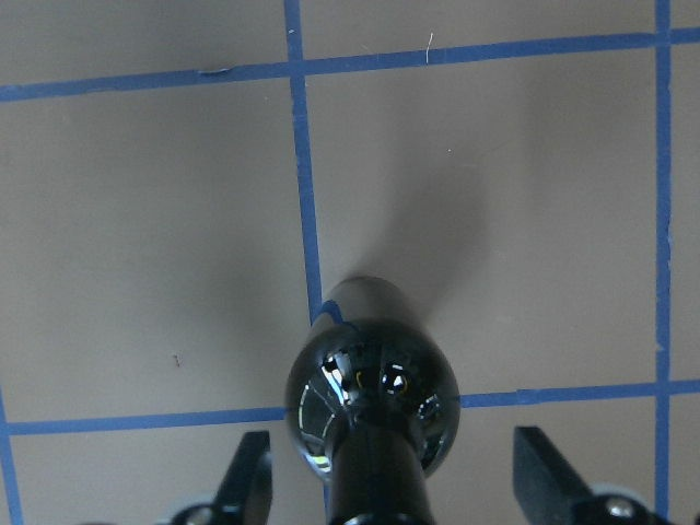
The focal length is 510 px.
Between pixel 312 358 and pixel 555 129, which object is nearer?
pixel 312 358

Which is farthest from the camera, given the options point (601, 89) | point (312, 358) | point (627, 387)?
point (627, 387)

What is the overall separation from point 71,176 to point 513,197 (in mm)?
304

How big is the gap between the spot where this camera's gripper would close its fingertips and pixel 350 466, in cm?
1.9

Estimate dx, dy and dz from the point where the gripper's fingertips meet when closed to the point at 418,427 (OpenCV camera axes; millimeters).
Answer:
(11, 0, 20)

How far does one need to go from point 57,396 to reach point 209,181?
7.70 inches

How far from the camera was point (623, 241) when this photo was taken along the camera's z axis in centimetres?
34.5

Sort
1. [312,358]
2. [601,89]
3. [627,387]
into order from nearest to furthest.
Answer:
[312,358] → [601,89] → [627,387]

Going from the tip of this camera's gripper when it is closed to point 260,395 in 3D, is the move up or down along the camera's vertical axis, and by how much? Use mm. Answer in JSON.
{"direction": "down", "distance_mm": 38}

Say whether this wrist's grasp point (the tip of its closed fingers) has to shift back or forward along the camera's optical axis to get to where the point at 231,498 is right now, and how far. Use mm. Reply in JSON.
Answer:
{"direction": "back", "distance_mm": 46}

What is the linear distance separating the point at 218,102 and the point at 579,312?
28.7 centimetres

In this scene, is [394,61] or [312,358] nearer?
[312,358]

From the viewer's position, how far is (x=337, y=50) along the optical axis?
33.5 cm

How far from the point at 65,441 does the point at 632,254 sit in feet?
1.41

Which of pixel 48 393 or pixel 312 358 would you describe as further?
pixel 48 393

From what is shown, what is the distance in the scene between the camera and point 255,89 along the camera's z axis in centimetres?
33.9

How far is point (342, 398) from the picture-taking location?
0.18 meters

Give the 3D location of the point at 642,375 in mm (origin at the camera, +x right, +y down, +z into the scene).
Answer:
(202, 82, 356)

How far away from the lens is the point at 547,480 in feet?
0.41

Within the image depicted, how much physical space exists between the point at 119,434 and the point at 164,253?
0.461 feet

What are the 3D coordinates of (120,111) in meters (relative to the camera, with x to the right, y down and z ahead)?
(-0.160, -0.101, 0.343)

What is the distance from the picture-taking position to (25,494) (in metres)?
0.38

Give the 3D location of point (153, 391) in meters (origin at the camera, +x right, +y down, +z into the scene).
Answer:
(-0.147, 0.096, 0.367)

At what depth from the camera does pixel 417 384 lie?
0.19 meters

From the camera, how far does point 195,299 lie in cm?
35.8

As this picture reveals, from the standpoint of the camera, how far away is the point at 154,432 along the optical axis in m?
0.37

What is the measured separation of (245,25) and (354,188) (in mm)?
129
